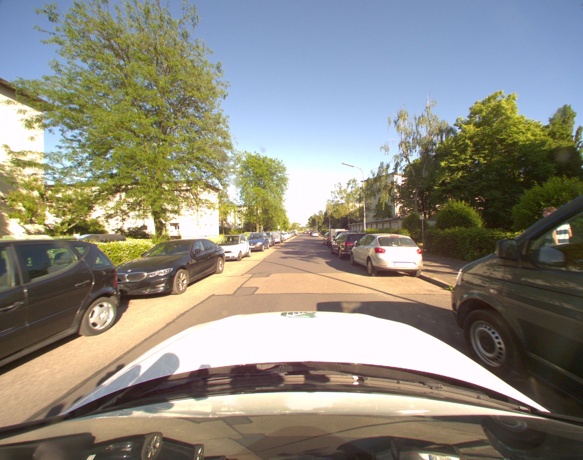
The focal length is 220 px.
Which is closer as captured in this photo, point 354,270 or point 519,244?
point 519,244

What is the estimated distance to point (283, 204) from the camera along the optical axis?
58064mm

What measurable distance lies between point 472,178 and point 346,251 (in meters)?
28.4

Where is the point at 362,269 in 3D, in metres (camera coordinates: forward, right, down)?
(8.63, 2.64, 1.58)

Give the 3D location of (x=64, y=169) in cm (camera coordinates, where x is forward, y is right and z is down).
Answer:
(1121, -1187, -301)

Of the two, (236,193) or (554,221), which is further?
(236,193)

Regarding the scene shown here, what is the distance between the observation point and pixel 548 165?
25070 millimetres

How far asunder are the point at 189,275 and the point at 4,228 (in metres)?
21.8

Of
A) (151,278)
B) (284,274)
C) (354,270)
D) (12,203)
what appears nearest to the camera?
(151,278)

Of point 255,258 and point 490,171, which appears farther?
point 490,171

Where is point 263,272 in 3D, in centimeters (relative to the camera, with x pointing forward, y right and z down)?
(830, -121, 165)

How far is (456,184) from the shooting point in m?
30.4

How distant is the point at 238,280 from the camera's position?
23.0 ft

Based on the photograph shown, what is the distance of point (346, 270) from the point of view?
8508 mm

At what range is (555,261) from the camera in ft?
6.23

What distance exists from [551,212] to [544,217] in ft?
0.22

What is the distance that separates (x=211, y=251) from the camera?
7873mm

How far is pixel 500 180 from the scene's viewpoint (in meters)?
29.0

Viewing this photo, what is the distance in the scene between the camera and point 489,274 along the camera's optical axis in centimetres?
234

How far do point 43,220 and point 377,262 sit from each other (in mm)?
23189

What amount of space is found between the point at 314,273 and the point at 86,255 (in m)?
5.91

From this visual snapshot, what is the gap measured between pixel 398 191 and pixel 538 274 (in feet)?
78.2

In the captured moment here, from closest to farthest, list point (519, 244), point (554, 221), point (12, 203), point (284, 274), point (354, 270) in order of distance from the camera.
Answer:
point (554, 221)
point (519, 244)
point (284, 274)
point (354, 270)
point (12, 203)
